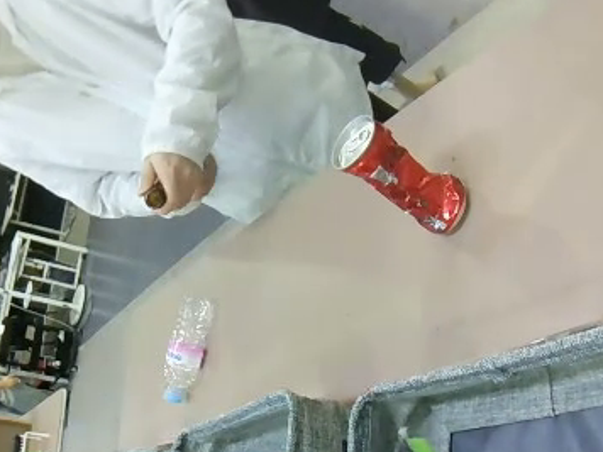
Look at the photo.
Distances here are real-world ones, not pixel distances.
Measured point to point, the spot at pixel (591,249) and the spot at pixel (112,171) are 74.0 centimeters apart.
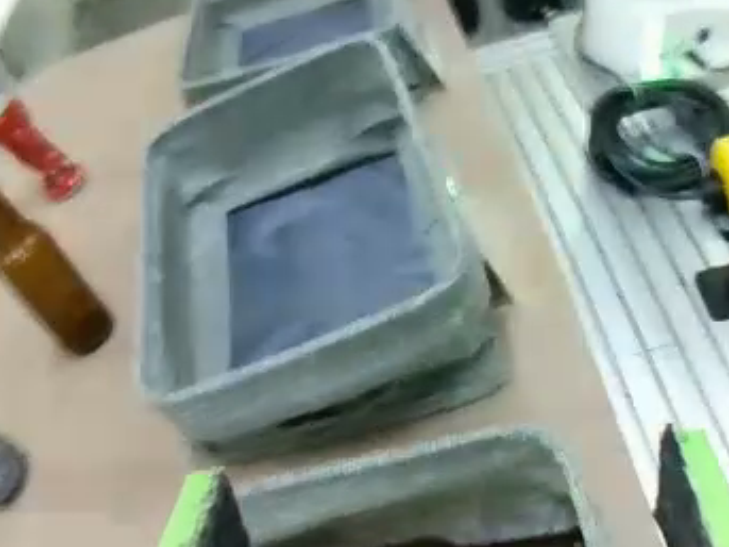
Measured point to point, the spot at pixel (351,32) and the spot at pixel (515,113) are 21.2 centimeters apart.
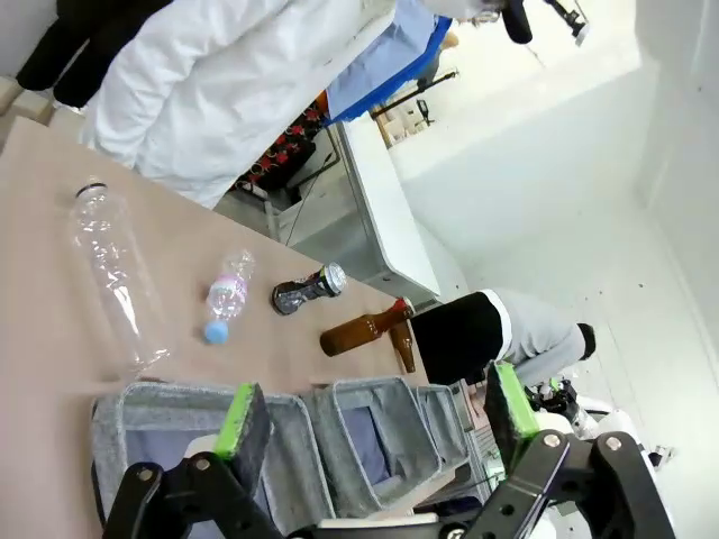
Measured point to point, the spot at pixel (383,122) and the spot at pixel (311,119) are 114.1 centimeters apart.
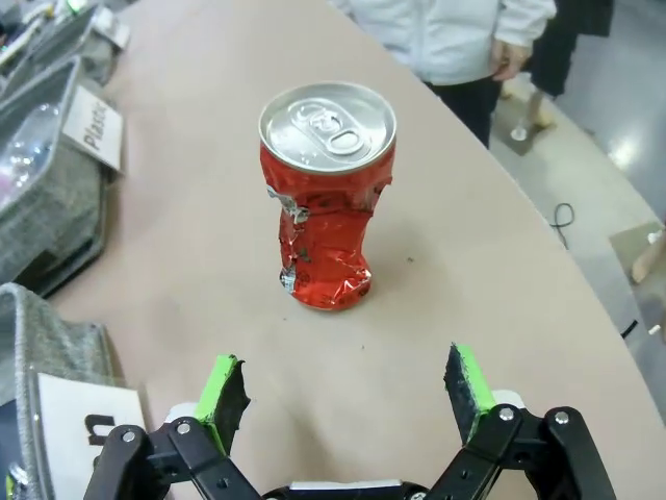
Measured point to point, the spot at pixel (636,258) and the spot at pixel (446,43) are 104.5 centimeters apart.
